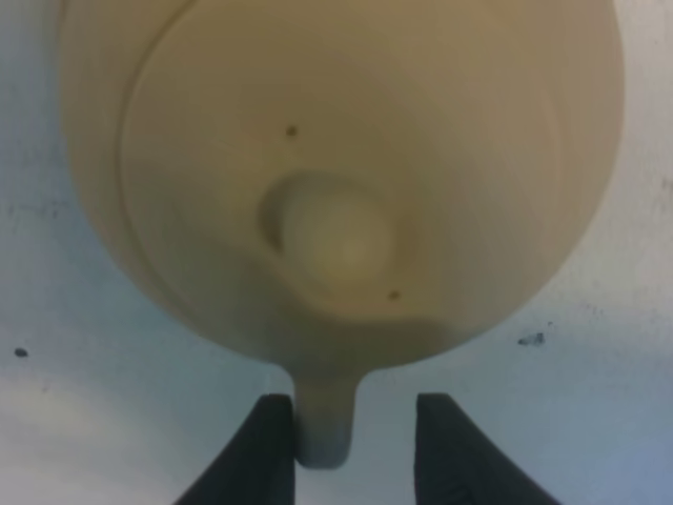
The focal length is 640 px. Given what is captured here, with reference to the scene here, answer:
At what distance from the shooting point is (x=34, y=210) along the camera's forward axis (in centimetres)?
17.8

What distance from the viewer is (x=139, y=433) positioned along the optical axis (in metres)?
0.229

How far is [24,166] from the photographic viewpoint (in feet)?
0.560

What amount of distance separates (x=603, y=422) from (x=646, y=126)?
0.109 meters

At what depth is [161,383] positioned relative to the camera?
0.215 m

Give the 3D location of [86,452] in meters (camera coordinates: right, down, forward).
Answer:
(-0.090, 0.074, 0.235)

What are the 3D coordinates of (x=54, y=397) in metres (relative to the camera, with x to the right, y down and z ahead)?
(-0.095, 0.050, 0.219)

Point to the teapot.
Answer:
(337, 158)

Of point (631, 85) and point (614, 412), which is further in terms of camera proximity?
point (614, 412)

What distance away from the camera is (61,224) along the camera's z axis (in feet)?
0.591

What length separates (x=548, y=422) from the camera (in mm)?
223

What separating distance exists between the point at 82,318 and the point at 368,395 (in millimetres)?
96

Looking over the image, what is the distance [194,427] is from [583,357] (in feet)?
0.439

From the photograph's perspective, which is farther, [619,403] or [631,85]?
[619,403]

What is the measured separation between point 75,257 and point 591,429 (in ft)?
0.588

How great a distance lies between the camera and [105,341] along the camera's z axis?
0.672 feet

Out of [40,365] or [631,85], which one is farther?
[40,365]

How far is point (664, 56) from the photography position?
153 mm
